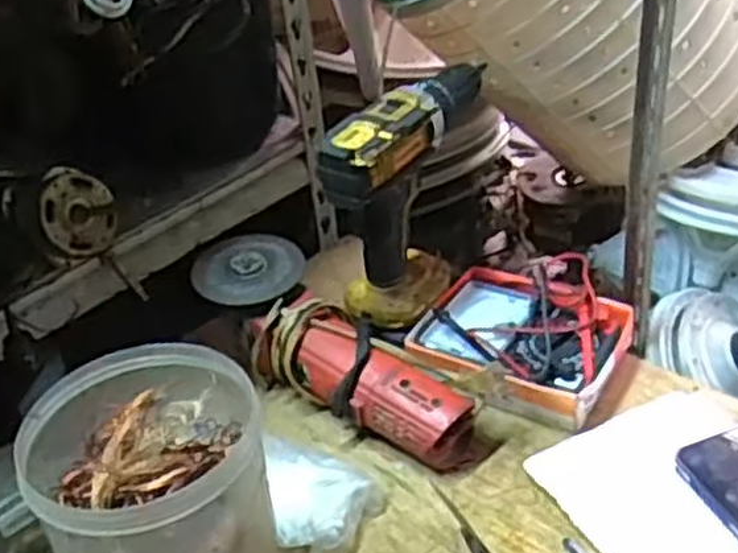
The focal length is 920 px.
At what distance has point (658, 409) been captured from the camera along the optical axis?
0.722m

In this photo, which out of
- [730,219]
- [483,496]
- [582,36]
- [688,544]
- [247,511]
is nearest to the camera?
[247,511]

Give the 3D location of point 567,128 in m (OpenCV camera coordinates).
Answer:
(0.194, -0.145, 0.899)

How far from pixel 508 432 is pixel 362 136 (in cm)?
26.1

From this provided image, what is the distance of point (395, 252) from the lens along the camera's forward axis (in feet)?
2.577

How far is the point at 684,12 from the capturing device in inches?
32.30

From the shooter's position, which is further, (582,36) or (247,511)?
(582,36)

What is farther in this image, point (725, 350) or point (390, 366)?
point (725, 350)

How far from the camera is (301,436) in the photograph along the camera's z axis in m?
0.758

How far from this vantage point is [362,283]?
0.819 m

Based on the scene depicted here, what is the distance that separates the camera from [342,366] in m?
0.729

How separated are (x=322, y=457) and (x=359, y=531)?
2.72 inches

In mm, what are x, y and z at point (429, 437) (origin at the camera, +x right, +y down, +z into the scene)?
(45, 120, 686)

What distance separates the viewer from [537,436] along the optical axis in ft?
2.384

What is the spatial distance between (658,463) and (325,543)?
248 millimetres

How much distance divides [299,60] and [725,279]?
0.505 meters

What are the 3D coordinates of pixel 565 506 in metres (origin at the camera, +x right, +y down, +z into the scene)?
(0.141, 0.165, 0.662)

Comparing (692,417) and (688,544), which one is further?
(692,417)

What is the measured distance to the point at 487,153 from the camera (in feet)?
3.734

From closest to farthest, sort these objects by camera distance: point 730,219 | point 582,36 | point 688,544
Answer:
1. point 688,544
2. point 582,36
3. point 730,219

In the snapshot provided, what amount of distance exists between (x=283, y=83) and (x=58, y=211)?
323 mm

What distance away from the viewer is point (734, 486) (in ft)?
2.090

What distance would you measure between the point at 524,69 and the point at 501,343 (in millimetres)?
259
